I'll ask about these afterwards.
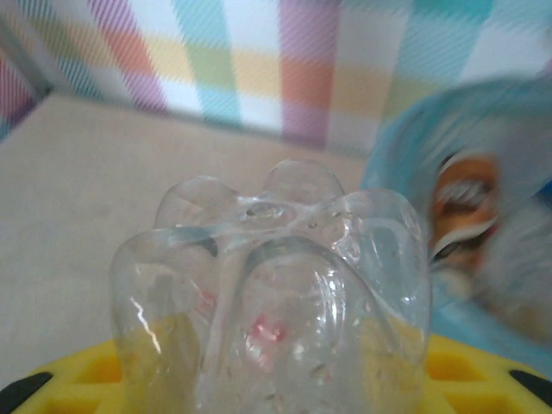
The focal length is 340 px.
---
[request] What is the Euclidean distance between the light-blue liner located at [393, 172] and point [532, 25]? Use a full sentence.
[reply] The light-blue liner located at [393, 172] and point [532, 25] are 12.1 inches apart.
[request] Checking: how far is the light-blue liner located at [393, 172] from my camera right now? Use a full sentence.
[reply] Relative to the camera, the light-blue liner located at [393, 172] sits at a depth of 10.1 inches.
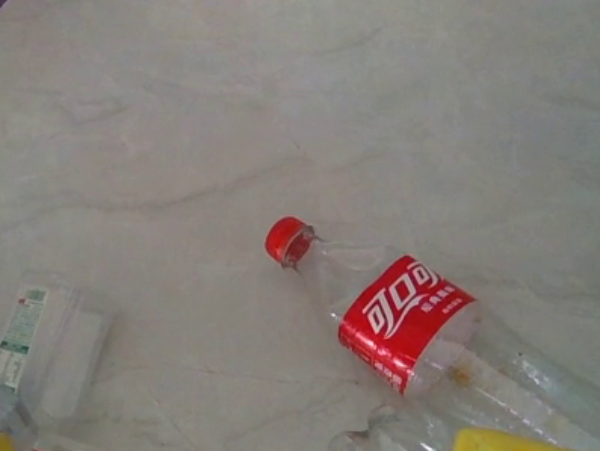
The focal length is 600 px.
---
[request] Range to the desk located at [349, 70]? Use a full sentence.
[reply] Relative to the camera, the desk located at [349, 70] sits at a depth of 20.2 inches.
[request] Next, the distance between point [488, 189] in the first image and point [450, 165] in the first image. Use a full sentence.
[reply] The 3D distance between point [488, 189] in the first image and point [450, 165] in the first image comes to 1.7 inches.
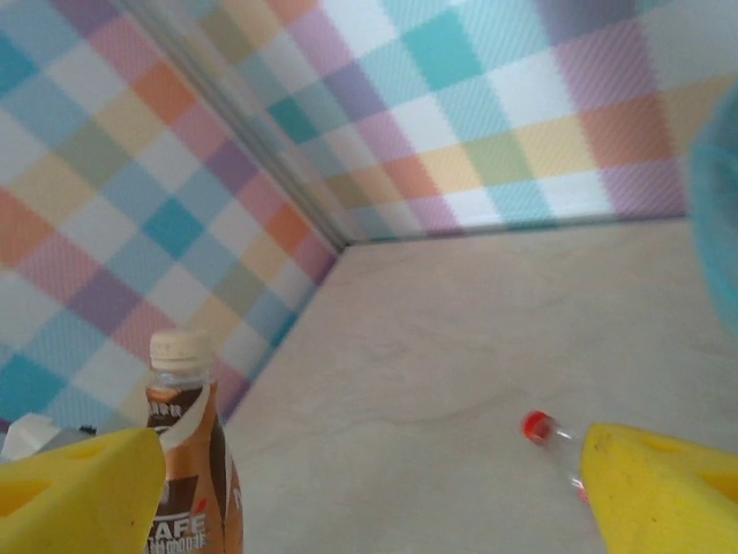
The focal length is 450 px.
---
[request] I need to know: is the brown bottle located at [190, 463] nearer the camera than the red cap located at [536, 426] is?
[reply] yes
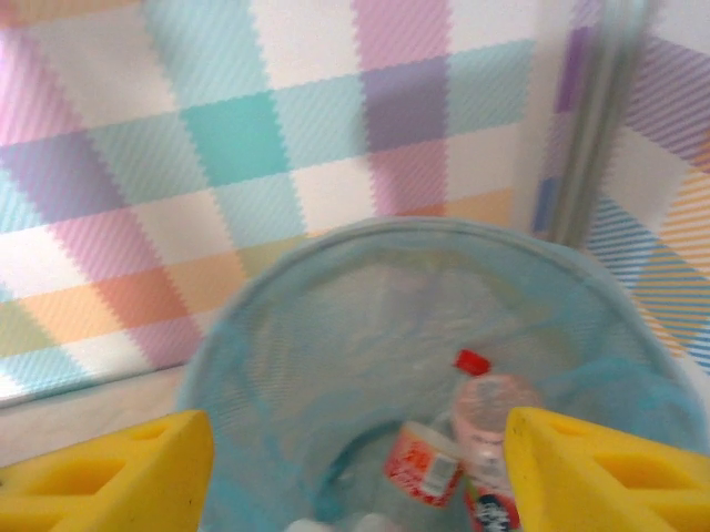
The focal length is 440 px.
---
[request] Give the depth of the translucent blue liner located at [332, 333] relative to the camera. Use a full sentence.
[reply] From the lens, the translucent blue liner located at [332, 333] is about 15.0 inches away.
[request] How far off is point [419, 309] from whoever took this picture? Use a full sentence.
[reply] From the viewpoint of this photo, point [419, 309] is 15.4 inches away.
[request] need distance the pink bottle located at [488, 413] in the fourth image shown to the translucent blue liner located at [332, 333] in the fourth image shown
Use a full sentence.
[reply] The translucent blue liner located at [332, 333] in the fourth image shown lies at a distance from the pink bottle located at [488, 413] in the fourth image shown of about 5.6 inches.
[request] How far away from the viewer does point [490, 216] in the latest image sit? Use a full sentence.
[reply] The camera depth at point [490, 216] in the latest image is 22.5 inches.
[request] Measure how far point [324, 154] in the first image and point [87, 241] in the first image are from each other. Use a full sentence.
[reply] Point [87, 241] in the first image lies at a distance from point [324, 154] in the first image of about 17.5 inches.
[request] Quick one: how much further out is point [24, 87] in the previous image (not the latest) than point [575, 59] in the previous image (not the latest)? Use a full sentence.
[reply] Along the optical axis, point [24, 87] in the previous image (not the latest) is offset behind point [575, 59] in the previous image (not the latest) by 7.0 inches.
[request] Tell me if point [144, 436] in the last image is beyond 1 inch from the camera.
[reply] yes
